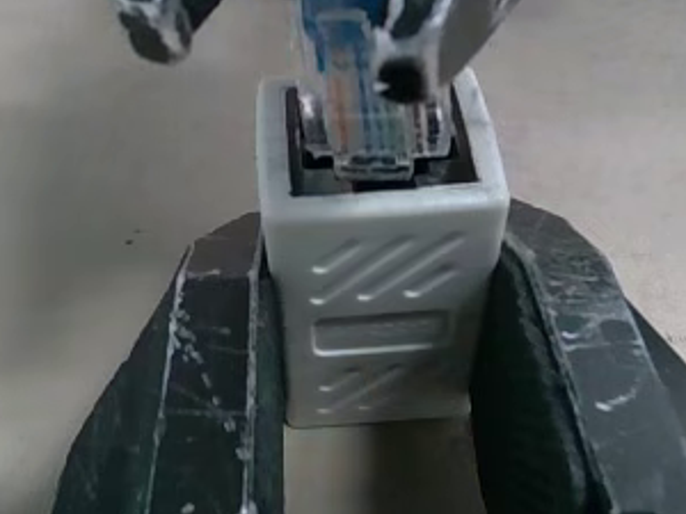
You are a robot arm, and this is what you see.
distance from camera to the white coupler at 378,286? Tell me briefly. Roughly 0.081m from the viewpoint.
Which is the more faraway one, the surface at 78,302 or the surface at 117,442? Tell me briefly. The surface at 78,302.
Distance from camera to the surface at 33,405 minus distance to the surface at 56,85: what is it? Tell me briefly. Around -0.031m, I think.
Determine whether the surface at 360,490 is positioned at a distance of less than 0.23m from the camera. Yes.
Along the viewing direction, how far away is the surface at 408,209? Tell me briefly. Maybe 0.076m.
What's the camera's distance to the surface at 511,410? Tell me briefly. Roughly 0.075m.
